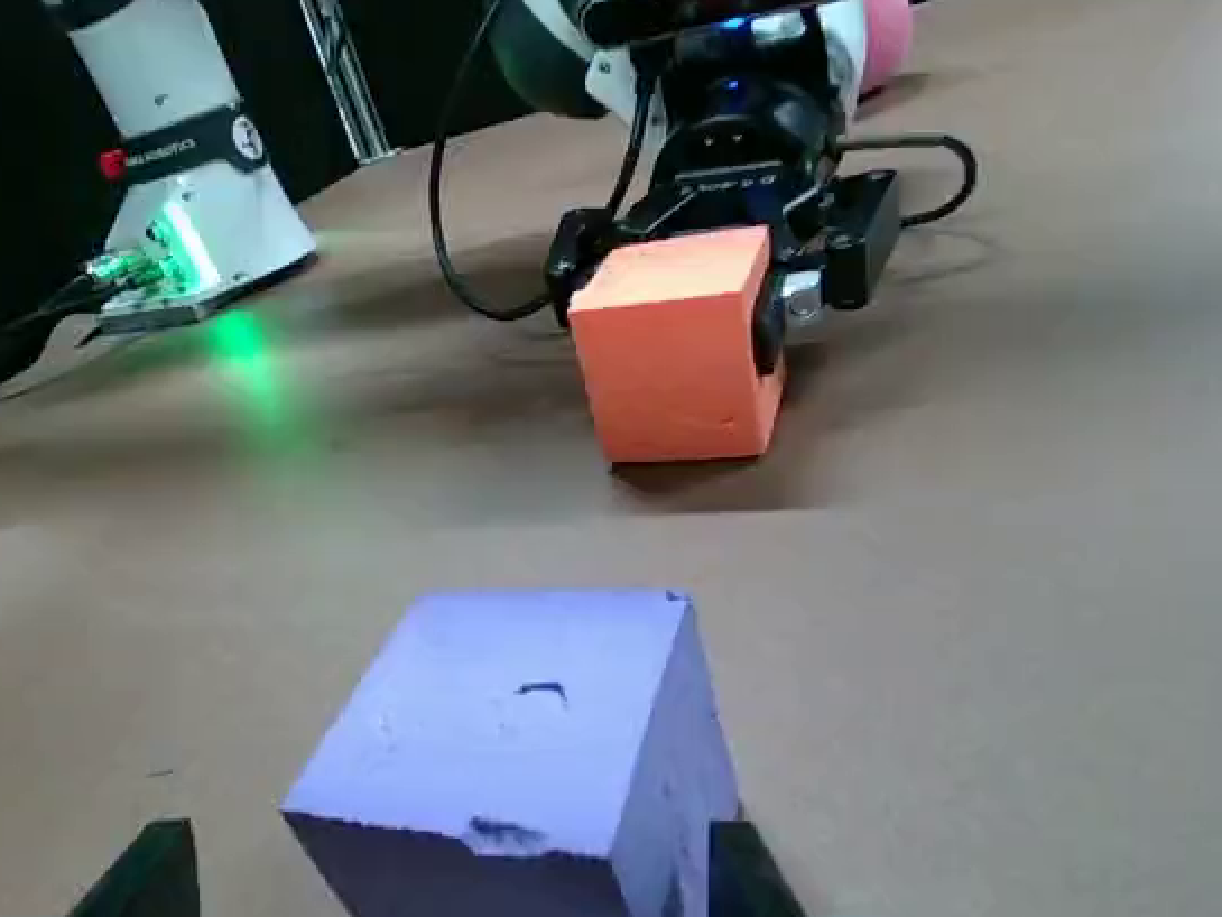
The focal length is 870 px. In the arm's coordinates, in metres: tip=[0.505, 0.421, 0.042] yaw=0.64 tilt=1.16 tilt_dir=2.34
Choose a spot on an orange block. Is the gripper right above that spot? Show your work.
Orange block: pixel (678, 346)
Where the gripper would land: (460, 832)
Gap right in the picture ≈ 0.071 m
Gap up in the picture ≈ 0.178 m
Picture right, in the arm's axes = (cos(yaw), sin(yaw)) = (cos(0.64), sin(0.64)) = (0.802, 0.597)
Picture up, in the arm's axes = (-sin(yaw), cos(yaw)) = (-0.597, 0.802)
Move = gap right × picture right + gap up × picture up = 0.071 × (0.802, 0.597) + 0.178 × (-0.597, 0.802) = (-0.049, 0.185) m
New position = tip + move = (0.505, 0.421) + (-0.049, 0.185) = (0.456, 0.606) m
Distance to move = √((-0.049)² + 0.185²) = 0.191 m
Lined up (within 0.02 m)? 0.191 ≥ 0.02, so no
